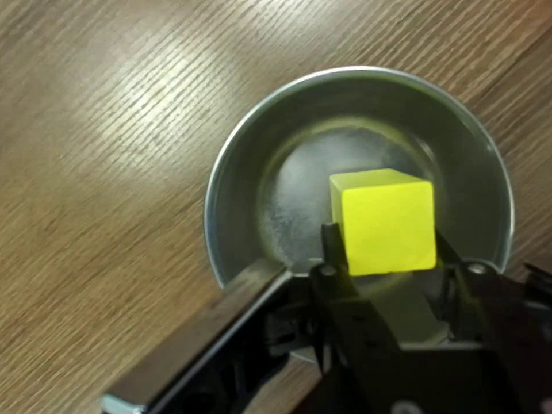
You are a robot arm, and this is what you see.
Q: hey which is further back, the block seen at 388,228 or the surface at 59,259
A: the surface at 59,259
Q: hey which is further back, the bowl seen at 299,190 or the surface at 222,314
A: the bowl seen at 299,190
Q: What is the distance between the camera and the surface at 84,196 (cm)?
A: about 23.0 cm
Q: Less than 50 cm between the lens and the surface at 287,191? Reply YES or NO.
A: YES
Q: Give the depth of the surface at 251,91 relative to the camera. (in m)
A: about 0.212 m
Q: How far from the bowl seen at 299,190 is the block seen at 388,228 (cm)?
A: about 7.7 cm
